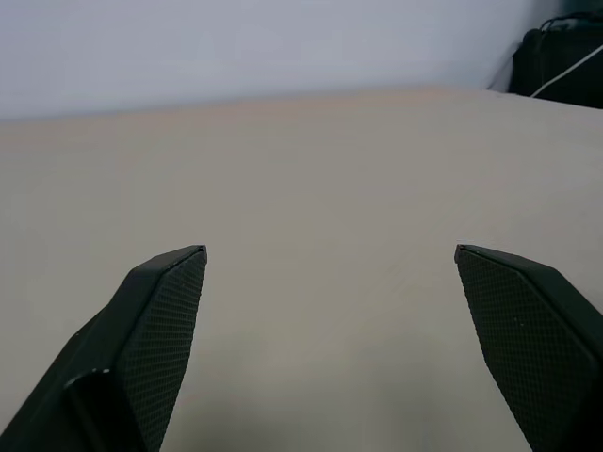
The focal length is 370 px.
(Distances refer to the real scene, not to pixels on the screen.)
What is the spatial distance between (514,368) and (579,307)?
0.019 m

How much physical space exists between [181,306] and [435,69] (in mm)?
958

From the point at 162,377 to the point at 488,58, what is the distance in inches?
42.75

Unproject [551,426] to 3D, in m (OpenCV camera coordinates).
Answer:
(0.045, 0.035, 0.065)

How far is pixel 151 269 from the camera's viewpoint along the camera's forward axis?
0.249 ft

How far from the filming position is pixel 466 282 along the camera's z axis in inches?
3.89

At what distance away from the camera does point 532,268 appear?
0.245 ft

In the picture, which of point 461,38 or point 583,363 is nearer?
point 583,363

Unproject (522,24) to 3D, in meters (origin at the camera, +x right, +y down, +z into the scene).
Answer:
(0.559, -0.516, 0.903)

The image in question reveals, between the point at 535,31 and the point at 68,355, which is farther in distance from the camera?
the point at 535,31

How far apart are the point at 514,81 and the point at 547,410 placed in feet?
3.717

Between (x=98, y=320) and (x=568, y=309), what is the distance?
82 millimetres

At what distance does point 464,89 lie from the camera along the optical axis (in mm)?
852

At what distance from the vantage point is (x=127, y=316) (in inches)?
2.47

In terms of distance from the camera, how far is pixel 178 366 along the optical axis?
81 mm

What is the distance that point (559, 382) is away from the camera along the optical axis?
6.3cm

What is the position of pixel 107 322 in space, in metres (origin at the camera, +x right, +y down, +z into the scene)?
(-0.032, 0.016, 0.062)

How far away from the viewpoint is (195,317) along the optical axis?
0.095m

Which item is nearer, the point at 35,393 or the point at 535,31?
the point at 35,393

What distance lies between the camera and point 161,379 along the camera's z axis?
0.070 meters

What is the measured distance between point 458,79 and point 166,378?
1.023 metres
